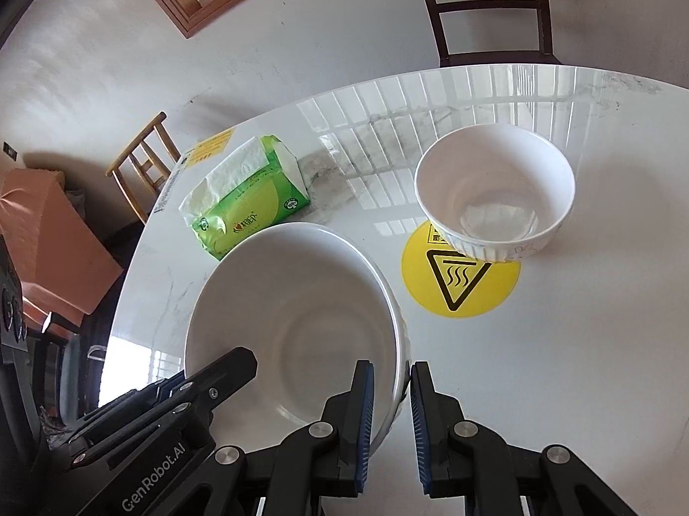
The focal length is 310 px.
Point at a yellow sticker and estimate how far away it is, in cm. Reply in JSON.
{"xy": [461, 278], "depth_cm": 23.8}
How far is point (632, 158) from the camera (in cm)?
22.4
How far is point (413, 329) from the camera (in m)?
0.235
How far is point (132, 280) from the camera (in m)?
0.418
